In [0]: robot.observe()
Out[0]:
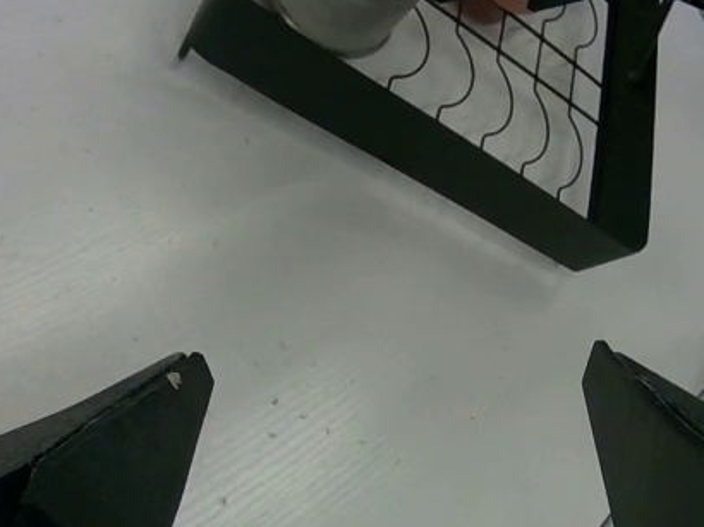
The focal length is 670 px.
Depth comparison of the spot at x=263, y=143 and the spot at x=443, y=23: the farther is the spot at x=443, y=23.
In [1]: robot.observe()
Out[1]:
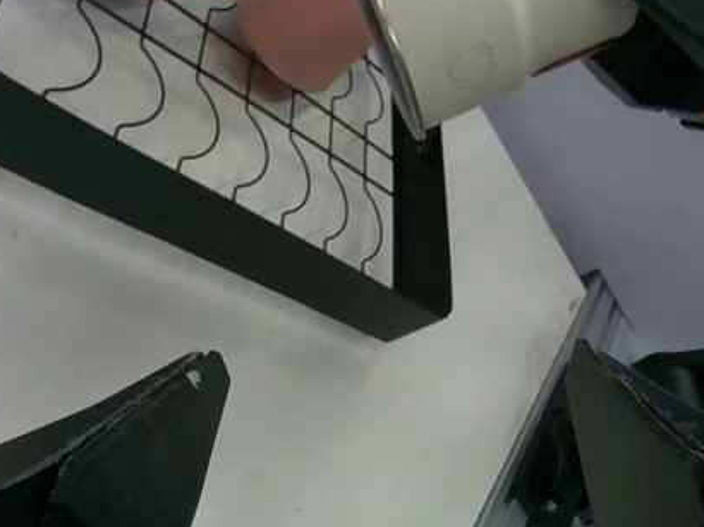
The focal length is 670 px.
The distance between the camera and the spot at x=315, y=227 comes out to 44.3 centimeters.
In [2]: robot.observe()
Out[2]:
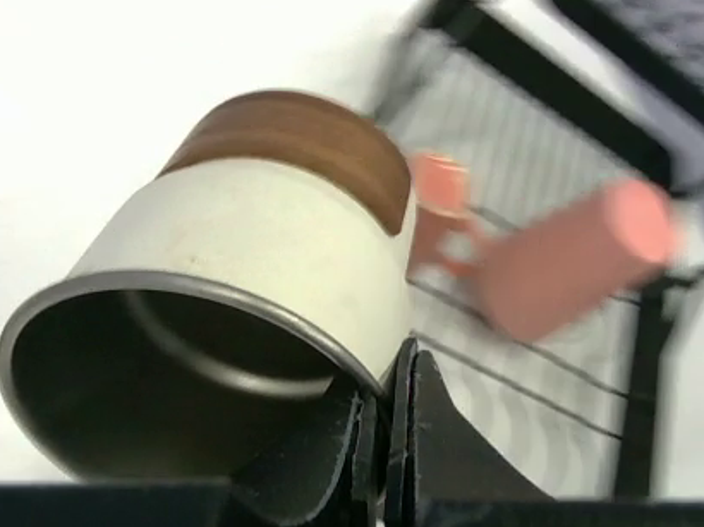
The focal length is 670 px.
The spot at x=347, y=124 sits 16.4 centimeters from the camera.
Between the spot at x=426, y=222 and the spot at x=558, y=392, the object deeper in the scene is the spot at x=558, y=392.
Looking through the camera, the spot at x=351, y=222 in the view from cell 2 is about 14.3 centimeters away.
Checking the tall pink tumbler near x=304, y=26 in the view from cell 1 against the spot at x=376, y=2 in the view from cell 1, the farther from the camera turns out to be the tall pink tumbler near x=304, y=26 in the view from cell 1.
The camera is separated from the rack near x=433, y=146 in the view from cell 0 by 34.5 centimeters.
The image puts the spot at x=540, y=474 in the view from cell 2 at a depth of 46.4 centimeters.
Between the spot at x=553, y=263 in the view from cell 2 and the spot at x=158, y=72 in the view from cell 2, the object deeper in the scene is the spot at x=158, y=72 in the view from cell 2.
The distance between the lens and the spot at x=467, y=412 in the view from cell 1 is 51.4 centimeters.
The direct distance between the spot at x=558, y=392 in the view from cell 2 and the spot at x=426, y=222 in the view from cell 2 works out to 19.6 centimeters.
